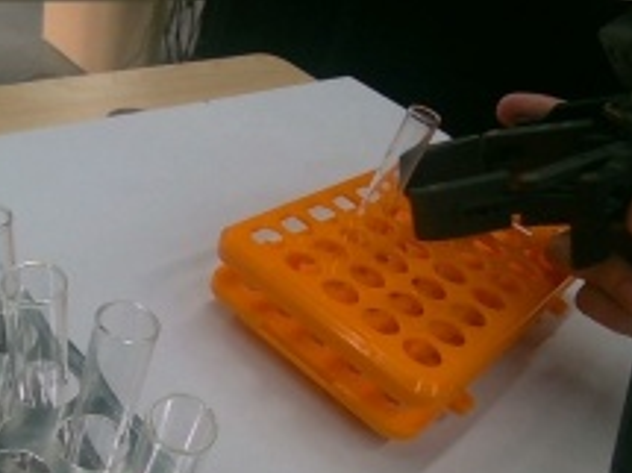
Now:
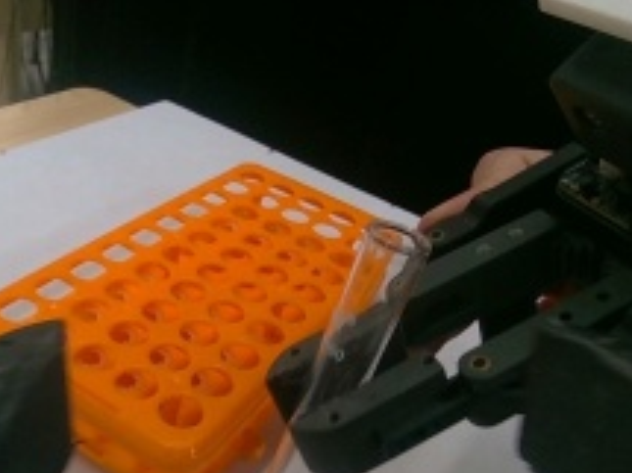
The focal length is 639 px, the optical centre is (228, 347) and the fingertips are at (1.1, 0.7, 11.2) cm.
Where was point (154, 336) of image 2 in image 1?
[390, 282]
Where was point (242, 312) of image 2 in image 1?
[466, 277]
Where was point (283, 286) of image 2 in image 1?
[498, 263]
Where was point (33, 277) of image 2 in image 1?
[276, 212]
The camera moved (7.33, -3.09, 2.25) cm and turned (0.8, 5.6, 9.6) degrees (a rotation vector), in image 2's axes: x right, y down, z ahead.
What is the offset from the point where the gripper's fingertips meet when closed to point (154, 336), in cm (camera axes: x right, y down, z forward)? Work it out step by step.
Match in image 1: (390, 282)
Lens distortion: small
With the camera's turn undone = (390, 282) rotated by (-0.8, -5.6, -9.6) degrees = (313, 272)
Parallax in x = 313 - 154 = 159 px
Pixels from centre = 313 - 228 = 85 px
Depth = (focal length × move right - pixels from centre × move ahead) / parallax = (639 × 7.33 - 85 × 2.25) / 159 = (4683.87 - 191.25) / 159 = 4492.62 / 159 = 28.3 cm
Right of the camera = (x - centre x) × depth / focal length = (154 - 228) × 28.3 / 639 = -3.3 cm
Down from the camera = (y - centre y) × depth / focal length = (336 - 347) × 28.3 / 639 = -0.5 cm
Offset = (right, down, depth) - fingertips = (-3.3, -0.5, 28.3) - (1.1, 0.7, 11.2) = (-4.4, -1.2, 17.1) cm
Between the fingers? no
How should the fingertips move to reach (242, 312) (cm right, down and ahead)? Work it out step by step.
Match in image 1: (466, 277)
Lens distortion: small
With the camera's turn undone = (466, 277) rotated by (-0.8, -5.6, -9.6) degrees = (383, 256)
Parallax in x = 383 - 242 = 141 px
Pixels from centre = 383 - 228 = 155 px
Depth = (focal length × move right - pixels from centre × move ahead) / parallax = (639 × 7.33 - 155 × 2.25) / 141 = (4683.87 - 348.75) / 141 = 4335.12 / 141 = 30.7 cm
Right of the camera = (x - centre x) × depth / focal length = (242 - 228) × 30.7 / 639 = 0.7 cm
Down from the camera = (y - centre y) × depth / focal length = (312 - 347) × 30.7 / 639 = -1.7 cm
Offset = (right, down, depth) - fingertips = (0.7, -1.7, 30.7) - (1.1, 0.7, 11.2) = (-0.4, -2.4, 19.5) cm
Between the fingers? no
